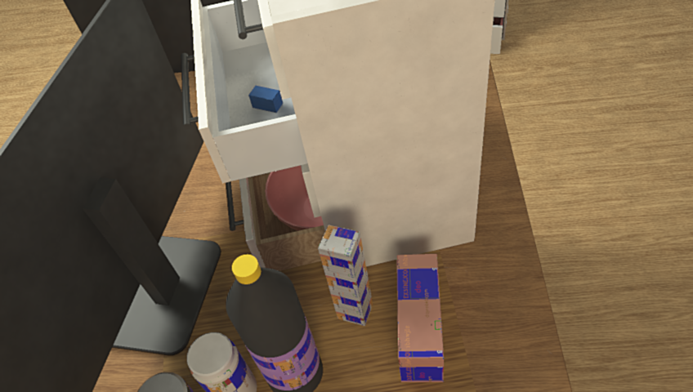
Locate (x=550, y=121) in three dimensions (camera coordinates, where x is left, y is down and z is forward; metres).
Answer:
(-0.775, -0.284, 2.285)

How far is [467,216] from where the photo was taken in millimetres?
978

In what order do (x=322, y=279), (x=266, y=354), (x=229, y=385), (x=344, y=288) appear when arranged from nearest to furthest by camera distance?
(x=266, y=354) < (x=229, y=385) < (x=344, y=288) < (x=322, y=279)

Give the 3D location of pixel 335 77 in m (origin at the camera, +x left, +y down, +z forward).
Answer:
(0.013, -0.139, 0.705)

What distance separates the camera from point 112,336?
907mm

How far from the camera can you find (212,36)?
930 millimetres

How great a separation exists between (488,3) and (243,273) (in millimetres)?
408

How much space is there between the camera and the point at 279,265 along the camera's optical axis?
1.019 metres

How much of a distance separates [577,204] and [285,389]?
4.847ft

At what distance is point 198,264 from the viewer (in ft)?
3.490

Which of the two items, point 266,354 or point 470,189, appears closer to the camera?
point 266,354

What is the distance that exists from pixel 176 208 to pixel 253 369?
0.381 meters

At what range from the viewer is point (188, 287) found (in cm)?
103.5

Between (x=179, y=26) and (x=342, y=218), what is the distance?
0.682m

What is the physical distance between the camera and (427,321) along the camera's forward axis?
85.8cm

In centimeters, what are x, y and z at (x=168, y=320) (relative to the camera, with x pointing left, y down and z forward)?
(29.6, 20.7, 100.0)

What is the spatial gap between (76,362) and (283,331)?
12.26 inches

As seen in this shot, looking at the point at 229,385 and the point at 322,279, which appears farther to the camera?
the point at 322,279

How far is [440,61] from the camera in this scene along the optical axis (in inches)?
28.27

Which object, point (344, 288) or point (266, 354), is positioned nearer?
point (266, 354)

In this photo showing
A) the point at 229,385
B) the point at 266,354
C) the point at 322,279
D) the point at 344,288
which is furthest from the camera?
the point at 322,279

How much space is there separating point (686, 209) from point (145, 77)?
5.825ft

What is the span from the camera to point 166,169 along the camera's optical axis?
1.028 meters
